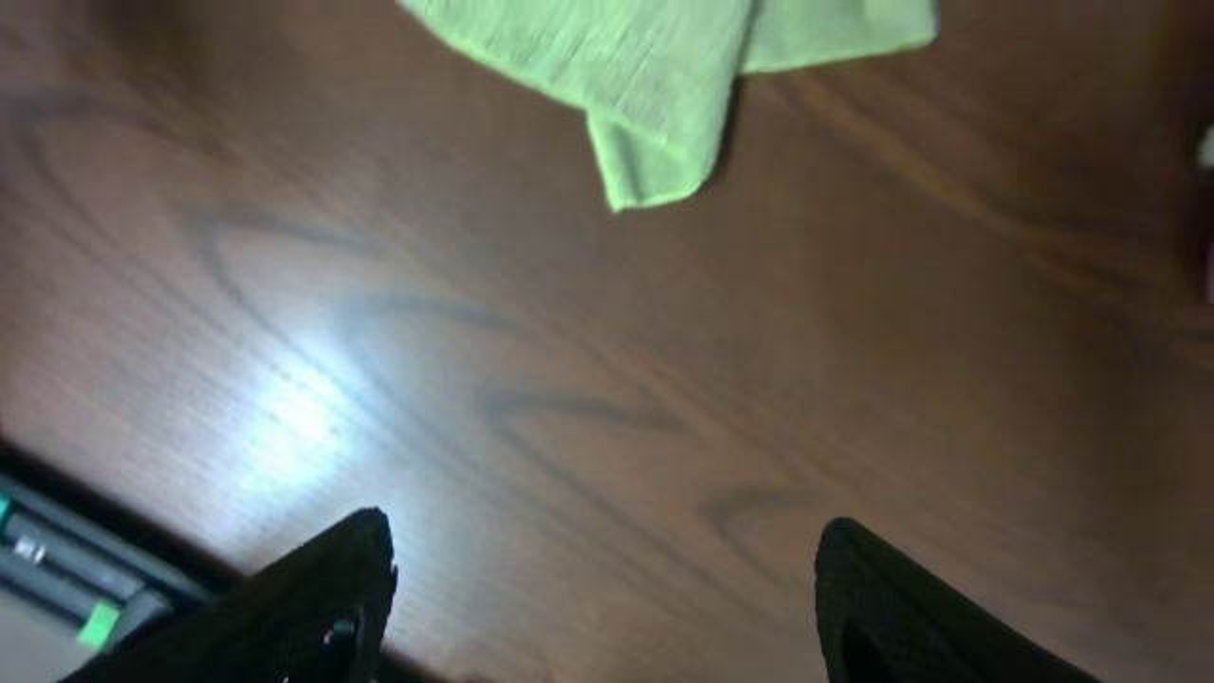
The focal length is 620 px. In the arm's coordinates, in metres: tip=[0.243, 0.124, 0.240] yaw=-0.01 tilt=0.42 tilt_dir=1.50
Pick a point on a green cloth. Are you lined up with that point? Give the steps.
Green cloth: pixel (638, 59)
Where the gripper would land: (590, 395)
Offset right in the image ≈ 0.024 m
Offset up in the image ≈ 0.181 m
Image right, in the arm's axes = (cos(yaw), sin(yaw)) = (cos(-0.01), sin(-0.01)) = (1.000, -0.010)
Image up, in the arm's axes = (-sin(yaw), cos(yaw)) = (0.010, 1.000)
Move = offset right × image right + offset up × image up = 0.024 × (1.000, -0.010) + 0.181 × (0.010, 1.000) = (0.026, 0.181) m
New position = tip + move = (0.243, 0.124) + (0.026, 0.181) = (0.269, 0.305) m
Length of the move = √(0.026² + 0.181²) = 0.183 m
Lined up (within 0.02 m)? 0.183 ≥ 0.02, so no
